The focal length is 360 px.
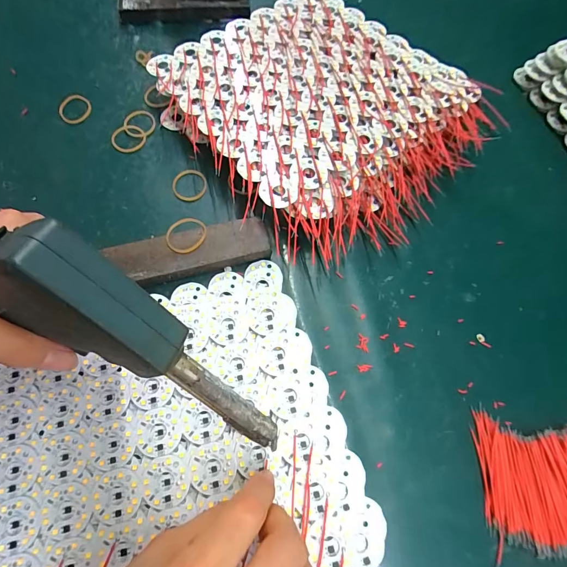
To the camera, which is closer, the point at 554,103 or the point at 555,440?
the point at 555,440

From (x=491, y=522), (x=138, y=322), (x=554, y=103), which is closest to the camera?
(x=138, y=322)

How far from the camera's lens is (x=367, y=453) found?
0.849 feet

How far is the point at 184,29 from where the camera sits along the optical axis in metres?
0.403

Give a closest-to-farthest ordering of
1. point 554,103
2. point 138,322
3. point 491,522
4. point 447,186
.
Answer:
point 138,322 < point 491,522 < point 447,186 < point 554,103

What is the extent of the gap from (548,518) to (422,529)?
8.0 centimetres

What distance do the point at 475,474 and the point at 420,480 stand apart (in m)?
0.038

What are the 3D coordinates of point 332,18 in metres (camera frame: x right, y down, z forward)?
(0.049, -0.273, 0.381)

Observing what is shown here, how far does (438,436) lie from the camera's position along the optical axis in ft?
0.880

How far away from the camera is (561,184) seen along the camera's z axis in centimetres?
36.1

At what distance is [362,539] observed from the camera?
0.235m

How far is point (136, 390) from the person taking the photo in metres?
0.252

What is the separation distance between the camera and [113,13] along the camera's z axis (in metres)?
0.393

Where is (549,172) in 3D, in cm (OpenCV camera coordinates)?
(25.3, -10.5, 36.3)

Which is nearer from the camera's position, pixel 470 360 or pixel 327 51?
pixel 470 360

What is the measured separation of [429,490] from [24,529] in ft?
0.857

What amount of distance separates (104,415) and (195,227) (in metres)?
0.156

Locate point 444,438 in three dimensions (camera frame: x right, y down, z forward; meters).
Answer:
(0.114, 0.111, 0.268)

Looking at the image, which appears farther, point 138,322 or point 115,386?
point 115,386

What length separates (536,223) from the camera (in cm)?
34.0

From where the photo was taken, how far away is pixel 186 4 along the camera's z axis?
39.9 centimetres

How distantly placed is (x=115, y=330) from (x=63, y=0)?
0.477 metres
